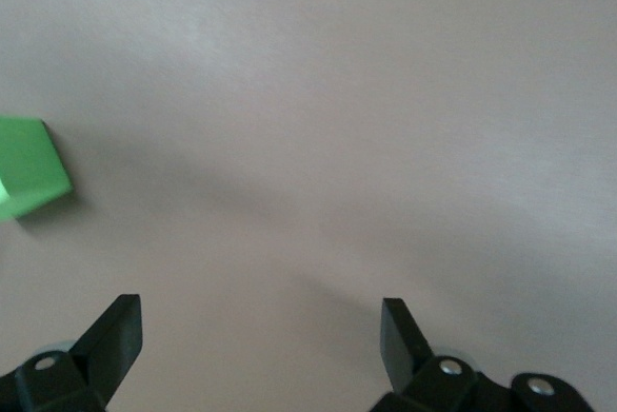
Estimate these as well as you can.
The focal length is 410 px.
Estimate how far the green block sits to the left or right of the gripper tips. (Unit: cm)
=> left by 17
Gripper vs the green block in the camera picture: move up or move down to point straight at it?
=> up
